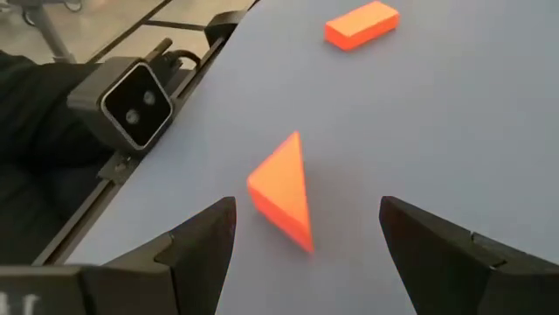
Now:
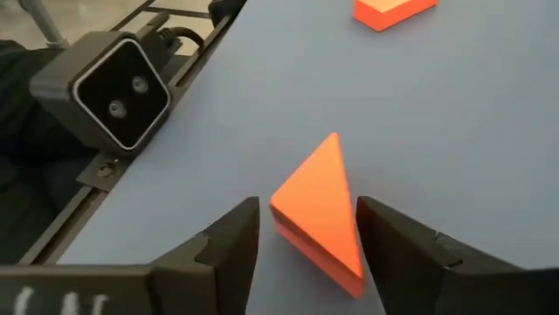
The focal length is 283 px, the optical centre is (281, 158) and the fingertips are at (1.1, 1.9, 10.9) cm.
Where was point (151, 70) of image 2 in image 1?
[158, 86]
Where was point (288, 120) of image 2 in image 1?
[266, 123]
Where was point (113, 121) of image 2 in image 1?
[128, 126]
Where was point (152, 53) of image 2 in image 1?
[159, 72]
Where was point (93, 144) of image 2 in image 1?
[112, 145]
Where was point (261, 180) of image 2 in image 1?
[241, 171]
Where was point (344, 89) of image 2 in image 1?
[313, 98]
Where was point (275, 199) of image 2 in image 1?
[251, 181]
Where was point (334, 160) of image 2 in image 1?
[296, 152]
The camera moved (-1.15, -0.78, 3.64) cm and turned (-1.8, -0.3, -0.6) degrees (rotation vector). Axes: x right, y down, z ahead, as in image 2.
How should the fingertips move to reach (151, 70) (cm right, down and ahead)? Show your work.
Match in image 1: (158, 86)
Lens distortion: small
With the camera's turn undone = (158, 86) rotated by (1.8, 0.3, 0.6) degrees = (160, 75)
Parallax in x = 160 - 151 = 9 px, too small to triangulate
Depth by eye ~ 14.3 cm
Right of the camera = (x - centre x) * depth / focal length = (151 - 281) * 14.3 / 283 = -6.6 cm
Down from the camera = (y - centre y) * depth / focal length = (70 - 158) * 14.3 / 283 = -4.4 cm
Offset = (right, down, depth) - fingertips = (-6.6, -4.4, 14.3) - (1.1, 1.9, 10.9) = (-7.7, -6.3, 3.4) cm
Is that point where the fingertips would close? no
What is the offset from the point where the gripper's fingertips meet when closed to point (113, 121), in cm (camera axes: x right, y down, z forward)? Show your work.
Match in image 1: (128, 126)
Lens distortion: small
With the camera's turn undone = (128, 126) rotated by (1.8, 0.3, 0.6) degrees = (130, 115)
Parallax in x = 130 - 113 = 17 px
Pixels from centre = 130 - 281 = -151 px
Depth = (focal length * move right - pixels from centre * move ahead) / parallax = (283 * (-1.15) - (-151) * 3.64) / 17 = (-325.45 - (-549.64)) / 17 = 224.19 / 17 = 13.2 cm
Right of the camera = (x - centre x) * depth / focal length = (113 - 281) * 13.2 / 283 = -7.8 cm
Down from the camera = (y - centre y) * depth / focal length = (121 - 158) * 13.2 / 283 = -1.7 cm
Offset = (right, down, depth) - fingertips = (-7.8, -1.7, 13.2) - (1.1, 1.9, 10.9) = (-8.9, -3.6, 2.3) cm
Is that point where the fingertips would close? no
